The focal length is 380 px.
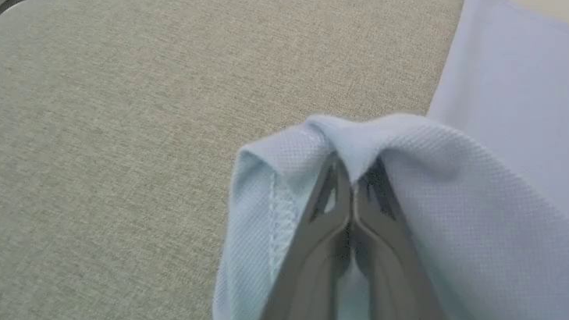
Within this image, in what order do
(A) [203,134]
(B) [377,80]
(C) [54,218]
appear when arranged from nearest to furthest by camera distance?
(C) [54,218] < (A) [203,134] < (B) [377,80]

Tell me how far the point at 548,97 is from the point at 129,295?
0.26m

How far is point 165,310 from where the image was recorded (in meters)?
0.16

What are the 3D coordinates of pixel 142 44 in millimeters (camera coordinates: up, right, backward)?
(70, -85, -245)

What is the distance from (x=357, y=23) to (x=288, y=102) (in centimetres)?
9.8

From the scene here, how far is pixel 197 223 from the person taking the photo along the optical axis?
179mm

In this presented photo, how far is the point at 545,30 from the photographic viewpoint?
0.29 meters

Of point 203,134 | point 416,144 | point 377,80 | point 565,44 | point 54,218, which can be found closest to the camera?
point 416,144

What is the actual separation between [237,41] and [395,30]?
114 millimetres

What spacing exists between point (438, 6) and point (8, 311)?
1.064 ft

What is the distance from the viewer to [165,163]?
194 millimetres

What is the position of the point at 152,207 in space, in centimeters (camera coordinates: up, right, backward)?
(-1.9, -5.5, -18.3)

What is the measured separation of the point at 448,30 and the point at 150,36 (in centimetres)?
21.3

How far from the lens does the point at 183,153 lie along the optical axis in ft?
0.65

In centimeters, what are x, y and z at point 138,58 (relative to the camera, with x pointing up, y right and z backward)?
(5.9, -8.3, -23.6)

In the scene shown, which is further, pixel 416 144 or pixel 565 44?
pixel 565 44

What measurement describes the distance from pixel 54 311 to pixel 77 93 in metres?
0.11

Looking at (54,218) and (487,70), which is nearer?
(54,218)

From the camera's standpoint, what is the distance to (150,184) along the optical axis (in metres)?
0.19

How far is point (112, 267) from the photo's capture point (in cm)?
17.1

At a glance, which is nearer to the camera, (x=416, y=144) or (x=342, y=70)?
(x=416, y=144)

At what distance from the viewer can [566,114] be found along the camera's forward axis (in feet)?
0.73

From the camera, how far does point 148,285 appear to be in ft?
0.55
